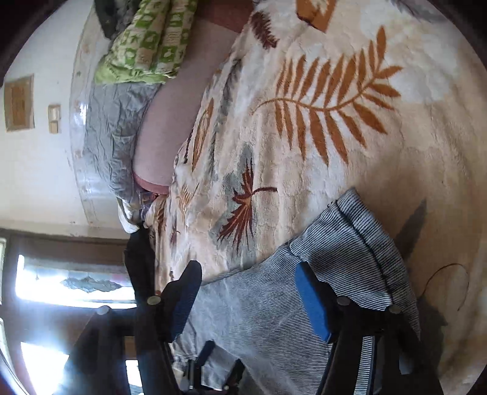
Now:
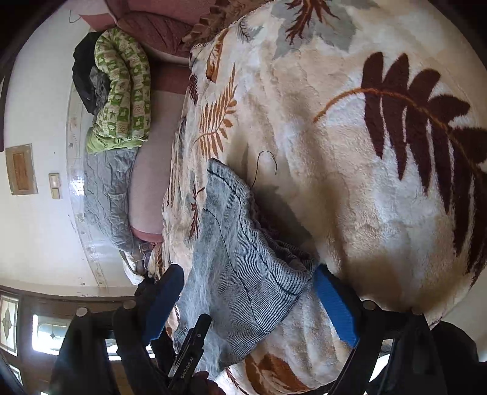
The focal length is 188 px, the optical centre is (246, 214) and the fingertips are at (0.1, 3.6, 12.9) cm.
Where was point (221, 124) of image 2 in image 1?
[346, 107]
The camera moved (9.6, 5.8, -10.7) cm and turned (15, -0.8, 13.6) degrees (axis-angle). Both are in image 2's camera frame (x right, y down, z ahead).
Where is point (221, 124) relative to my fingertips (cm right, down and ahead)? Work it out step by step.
Same point in image 1: (346, 107)
Lens distortion: too large to triangulate
Estimated depth ≈ 23.7 cm
Right of the camera ≈ -3.5 cm
Down from the camera ≈ -12.5 cm
From the fingertips = (right, down, depth) − fingertips = (-3.5, -12.5, 23.7) − (0.1, 3.6, 12.9) = (-3.6, -16.1, 10.8) cm
Between the fingers? no
